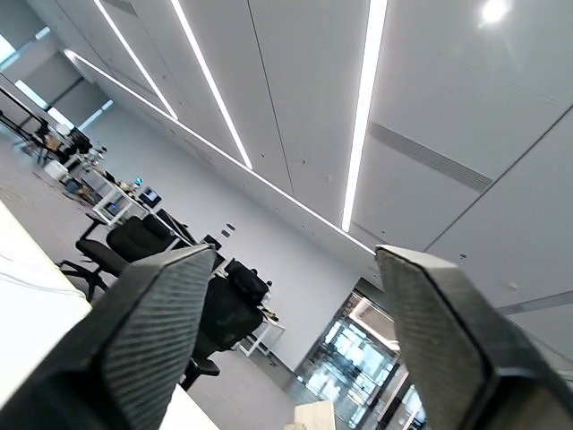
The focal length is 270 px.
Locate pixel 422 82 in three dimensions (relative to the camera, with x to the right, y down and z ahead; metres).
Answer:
(0.816, -0.949, 1.708)

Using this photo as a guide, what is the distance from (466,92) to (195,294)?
6.657ft

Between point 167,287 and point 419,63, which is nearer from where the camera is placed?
point 167,287

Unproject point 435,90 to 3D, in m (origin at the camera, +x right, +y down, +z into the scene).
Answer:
(0.896, -0.894, 1.699)

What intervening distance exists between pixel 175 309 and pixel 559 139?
2.125 metres

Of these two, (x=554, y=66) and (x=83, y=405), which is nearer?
(x=83, y=405)

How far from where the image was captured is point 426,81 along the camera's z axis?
1.692 m

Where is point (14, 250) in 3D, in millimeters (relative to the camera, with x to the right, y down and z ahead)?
(-720, 42, 696)

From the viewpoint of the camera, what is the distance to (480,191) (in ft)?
6.793

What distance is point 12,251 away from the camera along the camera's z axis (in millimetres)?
686

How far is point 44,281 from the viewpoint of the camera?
2.217 ft

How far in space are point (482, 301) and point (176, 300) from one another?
75 millimetres

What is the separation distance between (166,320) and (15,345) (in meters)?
0.599

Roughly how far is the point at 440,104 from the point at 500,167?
1.939 feet

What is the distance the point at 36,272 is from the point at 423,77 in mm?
2065

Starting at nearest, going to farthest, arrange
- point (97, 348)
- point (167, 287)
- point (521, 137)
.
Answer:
point (97, 348)
point (167, 287)
point (521, 137)

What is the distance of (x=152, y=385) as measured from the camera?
6.3 cm

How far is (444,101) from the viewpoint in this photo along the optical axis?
171.3cm

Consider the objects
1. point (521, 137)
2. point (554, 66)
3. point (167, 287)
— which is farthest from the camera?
point (521, 137)

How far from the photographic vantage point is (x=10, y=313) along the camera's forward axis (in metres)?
0.500

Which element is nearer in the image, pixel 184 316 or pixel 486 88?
pixel 184 316

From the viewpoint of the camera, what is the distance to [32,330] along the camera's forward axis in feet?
1.666

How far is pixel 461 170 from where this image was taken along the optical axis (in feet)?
6.678
